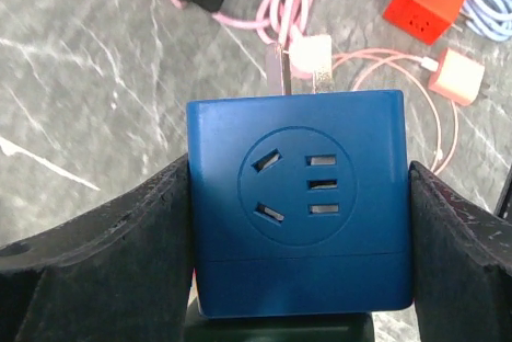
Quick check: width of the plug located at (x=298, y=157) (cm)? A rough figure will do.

That'd be about 5cm.

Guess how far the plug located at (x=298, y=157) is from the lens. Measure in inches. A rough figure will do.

The camera is 5in from the plug located at (x=298, y=157).

